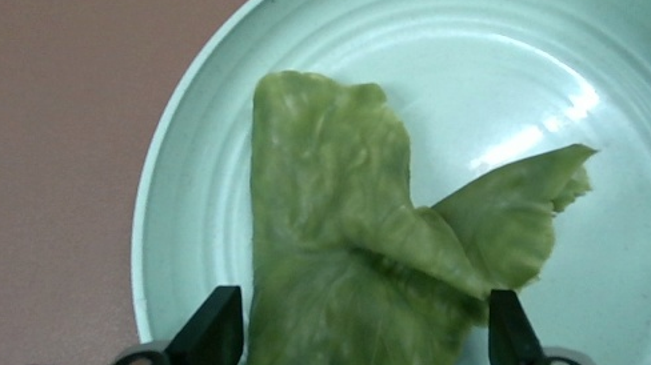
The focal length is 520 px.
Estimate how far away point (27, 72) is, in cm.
18.9
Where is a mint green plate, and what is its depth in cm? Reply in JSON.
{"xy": [514, 44], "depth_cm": 18.3}
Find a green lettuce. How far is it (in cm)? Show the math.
Pixel: (374, 284)
Edges: (254, 255), (544, 262)
Apparent size = sqrt((544 - 254)^2 + (262 - 255)^2) = 290 px
Actual size: about 8.7 cm
Distance from the camera = focal length * actual size / apparent size = 520 * 8.7 / 290 = 15.6 cm
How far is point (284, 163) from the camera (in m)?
0.162
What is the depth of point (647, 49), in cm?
17.3
